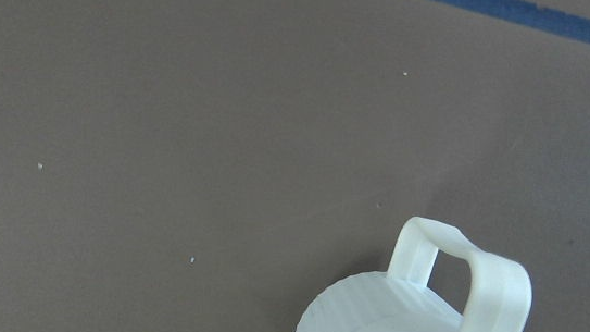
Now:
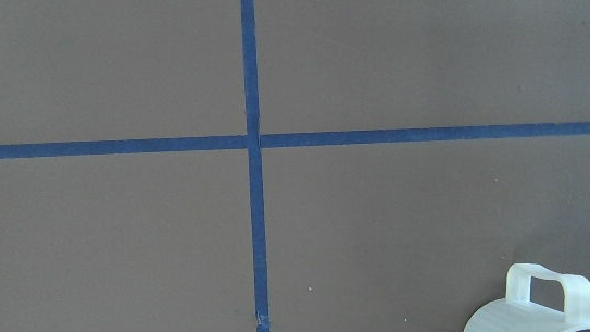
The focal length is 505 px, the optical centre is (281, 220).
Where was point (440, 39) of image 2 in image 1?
out of view
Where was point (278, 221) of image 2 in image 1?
[6, 33]
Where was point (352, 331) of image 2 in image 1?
[99, 255]
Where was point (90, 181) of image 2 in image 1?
out of view
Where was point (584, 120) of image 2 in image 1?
[587, 15]
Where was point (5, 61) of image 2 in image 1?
out of view
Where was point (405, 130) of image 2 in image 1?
out of view
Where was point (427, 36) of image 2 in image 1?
out of view
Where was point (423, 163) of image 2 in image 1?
[287, 6]
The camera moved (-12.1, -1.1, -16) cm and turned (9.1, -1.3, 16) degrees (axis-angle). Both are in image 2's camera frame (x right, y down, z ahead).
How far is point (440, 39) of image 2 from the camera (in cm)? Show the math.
Match in image 1: out of view, so can't triangulate
Estimated depth: about 38.3 cm
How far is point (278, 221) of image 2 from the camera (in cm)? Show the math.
Match in image 1: (6, 33)
Lens distortion: small
With the camera's turn undone = (6, 33) rotated by (-9.1, 1.3, -16) degrees = (1, 197)
Disparity in x = 1 - 278 = -277 px
Pixels from centre = 1 - 281 = -280 px
Depth = (focal length * move right - pixels from centre * move ahead) / disparity = (505 * (-12.1) - (-280) * (-16)) / (-277) = (-6110.5 - 4480) / (-277) = -10590.5 / (-277) = 38.2 cm
